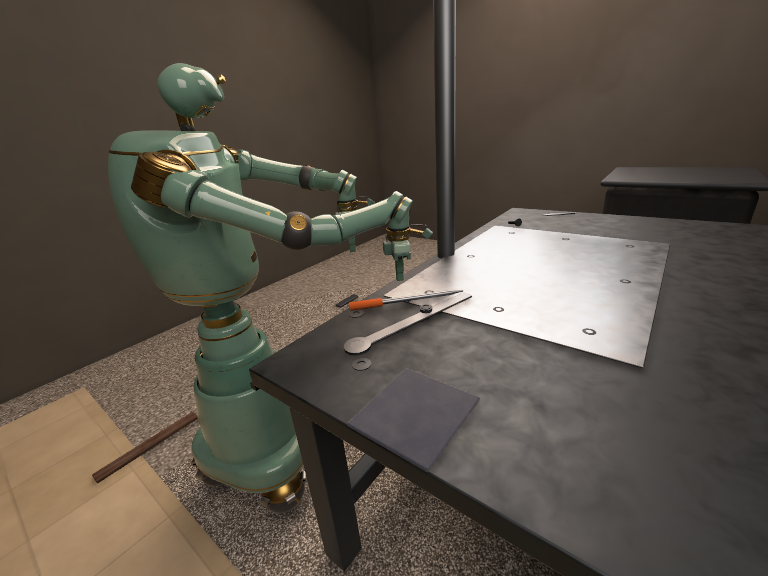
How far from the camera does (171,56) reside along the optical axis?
2.422m

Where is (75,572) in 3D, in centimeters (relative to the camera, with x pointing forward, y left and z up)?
(122.0, 105.4, -97.2)

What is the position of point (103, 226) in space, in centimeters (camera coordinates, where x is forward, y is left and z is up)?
(231.2, 181.8, 39.8)

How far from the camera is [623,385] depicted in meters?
0.716

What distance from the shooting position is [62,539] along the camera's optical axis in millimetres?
1327

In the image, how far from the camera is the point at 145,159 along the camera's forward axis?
0.756 m

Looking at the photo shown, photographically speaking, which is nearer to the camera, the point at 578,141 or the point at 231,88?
the point at 231,88

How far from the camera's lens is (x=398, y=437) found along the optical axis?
63.2 centimetres

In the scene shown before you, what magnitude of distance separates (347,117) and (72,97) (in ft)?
7.632

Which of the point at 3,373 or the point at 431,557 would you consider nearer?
the point at 431,557

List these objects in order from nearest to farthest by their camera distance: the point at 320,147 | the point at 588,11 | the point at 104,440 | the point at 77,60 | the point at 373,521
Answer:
1. the point at 373,521
2. the point at 104,440
3. the point at 77,60
4. the point at 588,11
5. the point at 320,147

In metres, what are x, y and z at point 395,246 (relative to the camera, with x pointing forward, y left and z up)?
(0.981, -0.032, 0.114)

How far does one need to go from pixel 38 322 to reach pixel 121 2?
2002mm

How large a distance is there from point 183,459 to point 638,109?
12.211 feet

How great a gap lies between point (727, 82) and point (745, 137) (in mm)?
389

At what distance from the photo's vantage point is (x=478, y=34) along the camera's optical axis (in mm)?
3178

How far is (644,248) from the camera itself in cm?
134.7

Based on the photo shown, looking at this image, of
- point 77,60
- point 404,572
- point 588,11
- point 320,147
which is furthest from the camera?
point 320,147

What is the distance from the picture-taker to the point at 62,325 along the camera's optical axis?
224.8 cm

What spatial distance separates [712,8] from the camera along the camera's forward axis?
2306 mm

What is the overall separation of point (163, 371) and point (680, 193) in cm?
326.7

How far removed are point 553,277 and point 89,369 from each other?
282.1 cm

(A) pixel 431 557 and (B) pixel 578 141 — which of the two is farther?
(B) pixel 578 141
